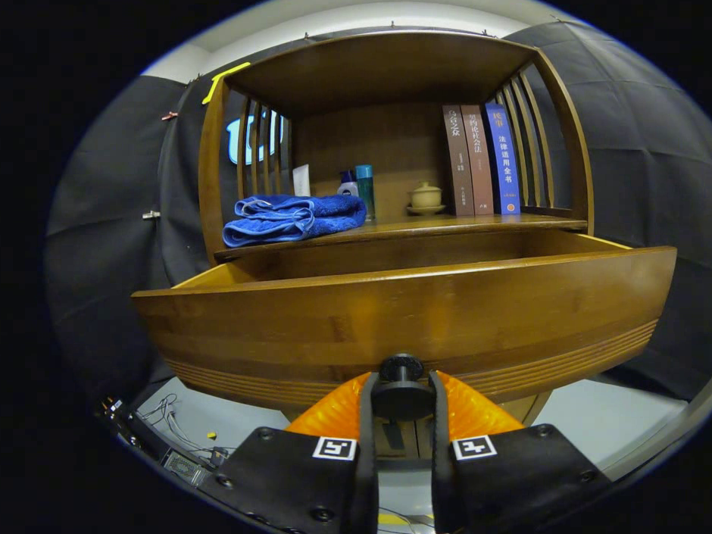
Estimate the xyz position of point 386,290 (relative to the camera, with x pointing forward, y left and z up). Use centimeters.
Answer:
(12.9, -1.6, -1.4)

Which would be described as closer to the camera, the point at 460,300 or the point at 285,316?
the point at 460,300

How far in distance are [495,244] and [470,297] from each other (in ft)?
0.915

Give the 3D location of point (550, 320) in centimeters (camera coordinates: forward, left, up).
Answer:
(11.6, -11.9, -3.9)

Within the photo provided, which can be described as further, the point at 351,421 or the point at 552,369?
the point at 552,369

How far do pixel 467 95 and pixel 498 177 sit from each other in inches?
12.41

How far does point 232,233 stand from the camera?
344 millimetres

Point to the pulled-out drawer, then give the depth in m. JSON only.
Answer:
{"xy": [407, 311], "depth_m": 0.130}

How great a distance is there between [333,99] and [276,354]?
2.040 feet

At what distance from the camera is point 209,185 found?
30.8cm

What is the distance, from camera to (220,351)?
16.5 cm

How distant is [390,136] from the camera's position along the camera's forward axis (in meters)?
0.546

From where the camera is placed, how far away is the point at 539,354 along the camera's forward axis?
122mm

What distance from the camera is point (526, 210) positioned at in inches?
14.67

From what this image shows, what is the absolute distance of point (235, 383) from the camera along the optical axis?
171mm

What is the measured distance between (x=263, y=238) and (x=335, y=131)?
0.446 meters

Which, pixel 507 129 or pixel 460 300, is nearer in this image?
pixel 460 300

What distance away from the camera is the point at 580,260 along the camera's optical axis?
0.104 m

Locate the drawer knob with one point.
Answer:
(401, 370)
